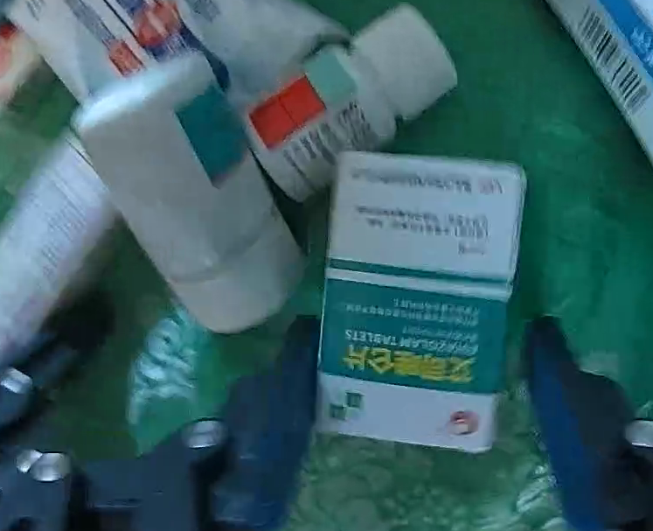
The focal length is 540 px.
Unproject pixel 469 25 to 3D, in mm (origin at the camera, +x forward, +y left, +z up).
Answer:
(139, -40, 69)

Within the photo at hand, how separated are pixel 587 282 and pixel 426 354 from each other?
0.190 ft

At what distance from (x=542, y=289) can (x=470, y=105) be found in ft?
0.175

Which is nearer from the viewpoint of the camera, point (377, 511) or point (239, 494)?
point (239, 494)

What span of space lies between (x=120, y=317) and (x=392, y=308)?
8.4 cm

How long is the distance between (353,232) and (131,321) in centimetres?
7.8

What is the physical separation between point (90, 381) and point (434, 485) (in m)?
0.100

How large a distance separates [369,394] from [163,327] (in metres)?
0.068

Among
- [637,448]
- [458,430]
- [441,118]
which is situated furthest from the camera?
[441,118]

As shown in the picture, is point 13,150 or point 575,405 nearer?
point 575,405

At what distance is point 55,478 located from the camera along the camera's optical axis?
0.235ft

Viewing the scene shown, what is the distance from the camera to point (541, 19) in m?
0.137

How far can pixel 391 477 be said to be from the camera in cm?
13.4

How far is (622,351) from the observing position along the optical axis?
126 mm

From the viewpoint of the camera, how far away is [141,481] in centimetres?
7.4

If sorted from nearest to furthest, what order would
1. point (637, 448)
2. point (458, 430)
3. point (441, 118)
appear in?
1. point (637, 448)
2. point (458, 430)
3. point (441, 118)

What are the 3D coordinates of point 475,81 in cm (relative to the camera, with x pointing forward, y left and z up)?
(13.8, -4.0, 5.0)

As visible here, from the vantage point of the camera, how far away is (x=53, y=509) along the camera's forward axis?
0.066m

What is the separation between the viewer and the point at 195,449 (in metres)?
0.080

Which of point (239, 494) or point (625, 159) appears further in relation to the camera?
point (625, 159)

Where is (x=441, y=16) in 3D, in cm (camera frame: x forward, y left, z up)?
(14.1, -3.1, 7.2)

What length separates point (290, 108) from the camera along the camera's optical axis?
0.118 m

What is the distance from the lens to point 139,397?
14.4cm
